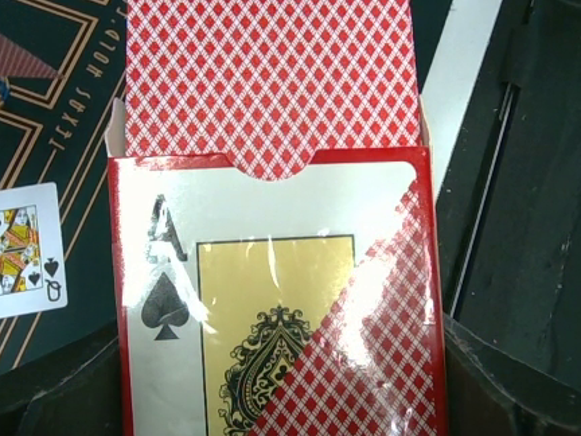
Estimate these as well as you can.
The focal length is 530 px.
Q1. Let me check the distance from the spot at (552, 417) to the spot at (304, 306). Use cm.
A1. 4.9 cm

Q2. How far does the camera sit from the spot at (338, 260)? Use cm.
A2. 10.4 cm

Q3. In the actual world, the spot at (502, 211) is how far from the spot at (338, 176)? Use cm.
A3. 30.6 cm

Q4. The spot at (502, 211) is how far from the camera? Use cm.
A4. 37.6 cm

Q5. What's the as-the-crow-flies distance from the spot at (338, 260) to the spot at (158, 220)? Use cm.
A5. 3.6 cm

Q6. Which of the spot at (552, 417) and the spot at (338, 176) is at the front, depth-wise?
A6. the spot at (552, 417)

Q7. From this vantage point, how far off is the spot at (304, 306)? Use cm.
A7. 10.2 cm

Q8. What depth would a depth sensor at the camera report for the spot at (158, 220)? Use cm.
A8. 10.3 cm

